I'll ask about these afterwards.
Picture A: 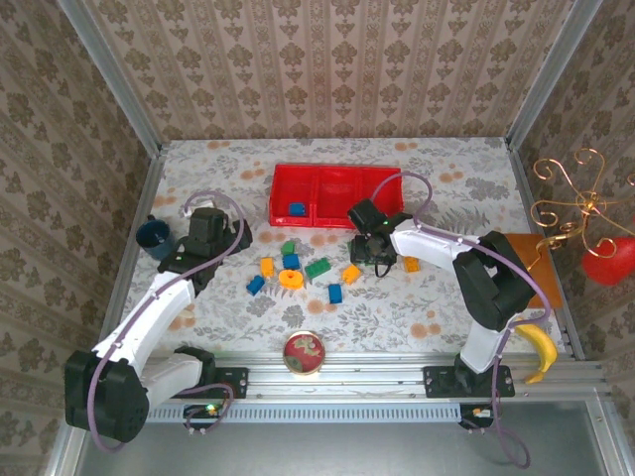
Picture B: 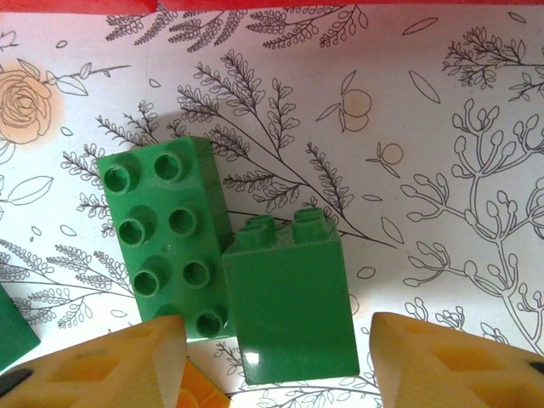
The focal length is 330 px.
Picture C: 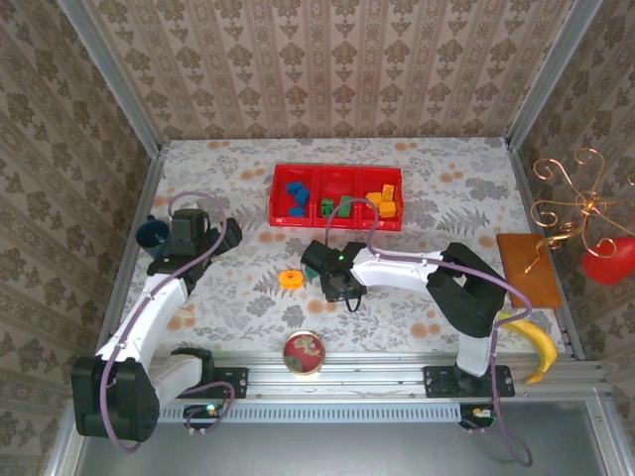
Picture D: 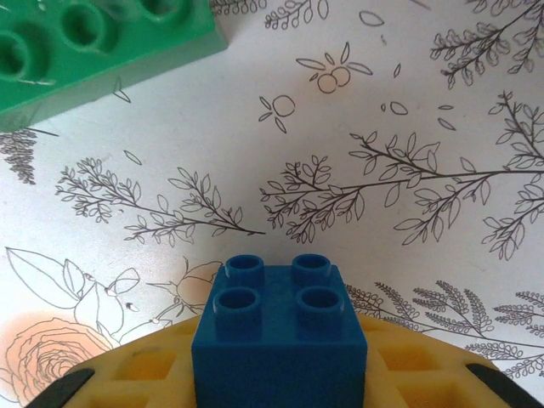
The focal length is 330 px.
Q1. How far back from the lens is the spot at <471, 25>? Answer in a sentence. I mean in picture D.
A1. The depth is 8.4 cm.

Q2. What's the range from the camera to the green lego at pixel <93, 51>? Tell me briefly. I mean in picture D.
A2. Maybe 6.4 cm.

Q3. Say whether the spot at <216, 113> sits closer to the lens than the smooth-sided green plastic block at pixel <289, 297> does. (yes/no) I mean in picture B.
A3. no

